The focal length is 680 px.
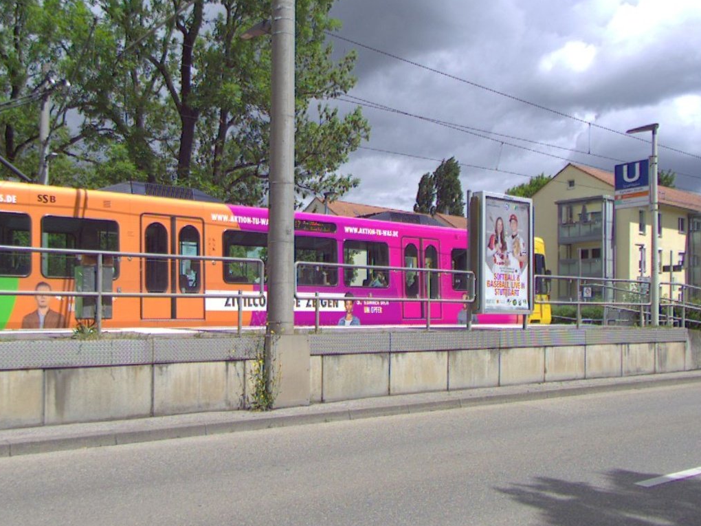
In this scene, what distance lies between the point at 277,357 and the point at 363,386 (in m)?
1.54

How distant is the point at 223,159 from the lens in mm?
26296

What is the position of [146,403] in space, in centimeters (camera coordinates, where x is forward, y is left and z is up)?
(711, 223, -147)

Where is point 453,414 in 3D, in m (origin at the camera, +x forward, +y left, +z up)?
(8.56, -1.24, -1.80)

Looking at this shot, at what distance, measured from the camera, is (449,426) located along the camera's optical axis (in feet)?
25.9

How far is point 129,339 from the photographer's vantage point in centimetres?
701

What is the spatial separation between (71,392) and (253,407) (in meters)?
2.18

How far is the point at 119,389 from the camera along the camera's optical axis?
6.95 meters

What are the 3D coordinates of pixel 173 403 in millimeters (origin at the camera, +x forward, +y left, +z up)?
(7345, 1986, -1519)

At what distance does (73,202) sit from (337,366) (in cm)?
635

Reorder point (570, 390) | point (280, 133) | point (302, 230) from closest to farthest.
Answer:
point (280, 133), point (570, 390), point (302, 230)

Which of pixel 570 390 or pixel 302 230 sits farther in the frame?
pixel 302 230

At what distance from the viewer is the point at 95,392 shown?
666cm

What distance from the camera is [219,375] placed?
25.3 feet

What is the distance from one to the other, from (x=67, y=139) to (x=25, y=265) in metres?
20.9

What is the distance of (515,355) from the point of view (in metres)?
11.5

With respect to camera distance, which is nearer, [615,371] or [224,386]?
[224,386]

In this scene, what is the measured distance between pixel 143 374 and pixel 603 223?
4905cm

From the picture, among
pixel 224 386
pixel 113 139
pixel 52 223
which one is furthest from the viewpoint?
pixel 113 139

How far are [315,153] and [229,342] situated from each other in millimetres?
20747

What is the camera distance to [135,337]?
7038mm

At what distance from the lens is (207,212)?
1402cm
